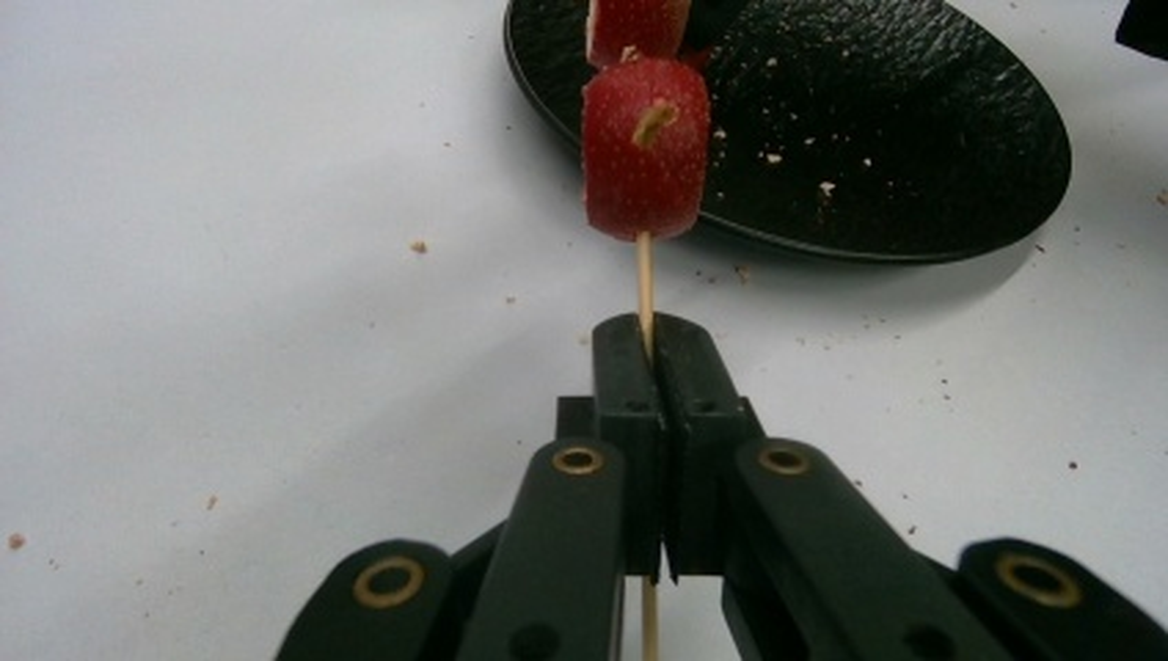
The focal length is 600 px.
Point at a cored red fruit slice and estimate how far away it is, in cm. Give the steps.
Position in the image: (645, 103)
Endpoints: (645, 59), (645, 229)
Apparent span = 229 - 59 = 170 px
Physical span ≈ 2.5 cm
Distance = focal length * physical span / apparent span = 600 * 2.5 / 170 = 8.8 cm
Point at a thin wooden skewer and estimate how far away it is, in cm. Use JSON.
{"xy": [645, 326], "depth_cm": 10.0}
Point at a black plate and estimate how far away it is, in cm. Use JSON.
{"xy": [891, 144], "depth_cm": 21.8}
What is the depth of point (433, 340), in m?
0.16
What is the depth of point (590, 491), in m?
0.07
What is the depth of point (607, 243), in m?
0.18
